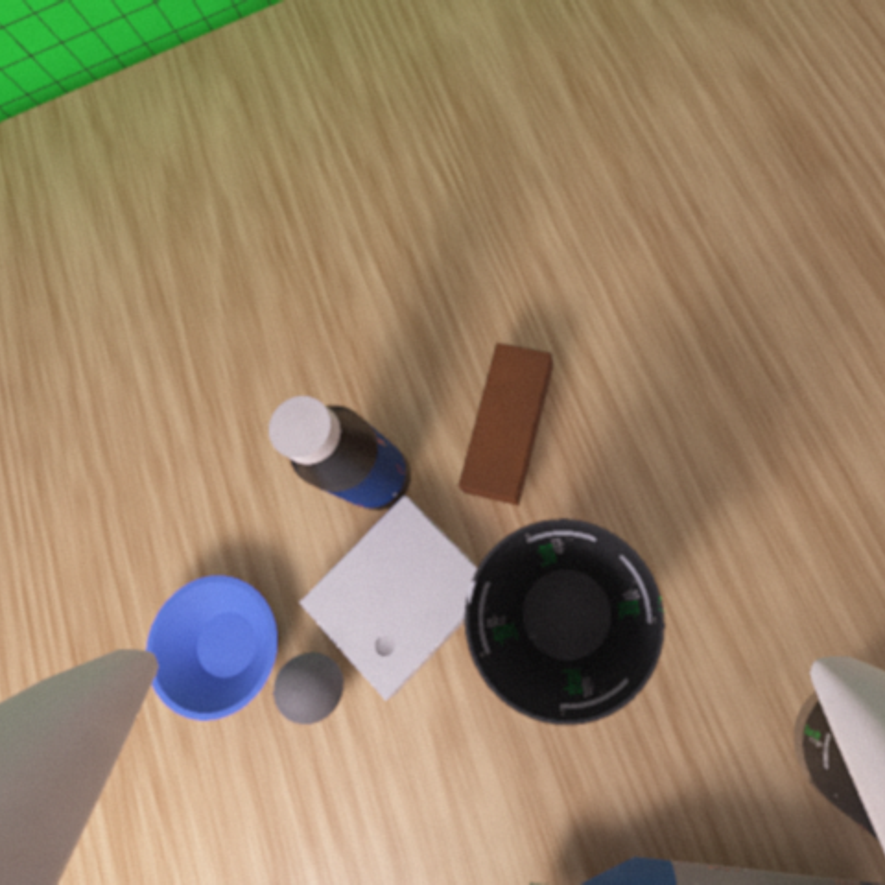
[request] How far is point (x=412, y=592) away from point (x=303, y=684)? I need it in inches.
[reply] 3.0 in
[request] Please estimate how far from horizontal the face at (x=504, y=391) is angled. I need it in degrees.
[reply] 0 degrees
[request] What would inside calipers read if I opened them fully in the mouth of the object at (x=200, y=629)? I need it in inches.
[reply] 3.0 in
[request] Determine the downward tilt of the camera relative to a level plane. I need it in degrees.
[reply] 72 degrees
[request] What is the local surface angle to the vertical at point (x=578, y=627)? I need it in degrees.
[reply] 90 degrees
